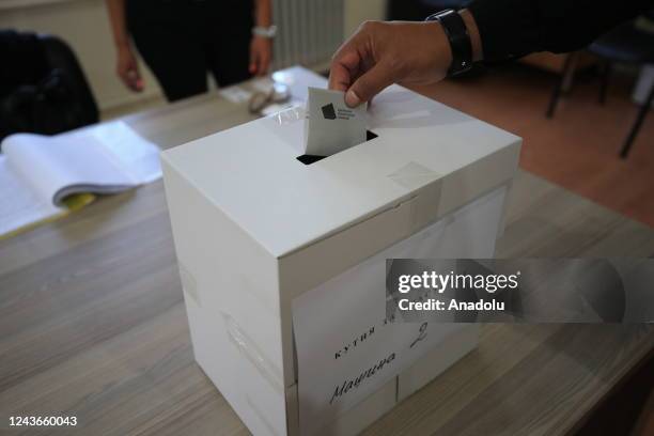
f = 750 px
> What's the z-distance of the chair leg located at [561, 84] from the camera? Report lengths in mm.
Approx. 2859mm
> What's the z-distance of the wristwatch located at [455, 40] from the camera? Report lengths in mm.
Approx. 890mm
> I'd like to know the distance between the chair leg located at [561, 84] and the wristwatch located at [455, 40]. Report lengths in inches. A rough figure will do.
Approx. 84in
